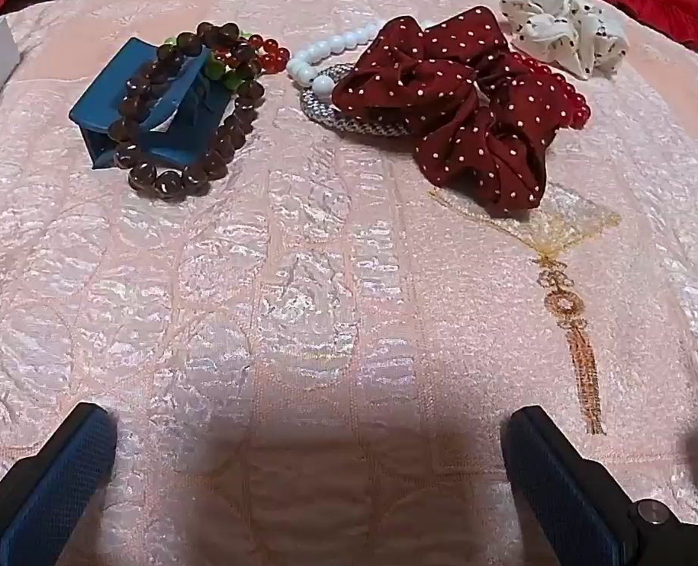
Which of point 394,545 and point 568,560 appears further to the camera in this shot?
point 394,545

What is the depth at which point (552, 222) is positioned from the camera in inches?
6.32

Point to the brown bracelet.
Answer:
[186, 123]

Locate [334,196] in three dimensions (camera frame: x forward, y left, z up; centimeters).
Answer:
(15.9, 0.5, 3.0)

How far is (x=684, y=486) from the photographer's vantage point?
0.104 metres

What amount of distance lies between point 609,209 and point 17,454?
22.1 cm

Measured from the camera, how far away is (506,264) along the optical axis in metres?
0.147

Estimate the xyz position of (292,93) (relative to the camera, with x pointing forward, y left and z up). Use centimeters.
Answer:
(19.7, 2.4, 8.5)

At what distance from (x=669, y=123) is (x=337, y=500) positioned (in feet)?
0.886

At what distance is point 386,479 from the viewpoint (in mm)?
106

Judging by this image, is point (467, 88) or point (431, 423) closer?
point (431, 423)

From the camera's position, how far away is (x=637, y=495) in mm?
104

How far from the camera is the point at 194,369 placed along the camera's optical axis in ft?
0.390

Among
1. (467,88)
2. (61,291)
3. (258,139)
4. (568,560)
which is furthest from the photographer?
(258,139)

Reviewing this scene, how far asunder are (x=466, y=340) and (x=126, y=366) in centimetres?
9.5

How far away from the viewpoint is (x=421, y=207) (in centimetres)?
15.9

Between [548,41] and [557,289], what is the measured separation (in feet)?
0.534

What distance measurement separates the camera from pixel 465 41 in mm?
160
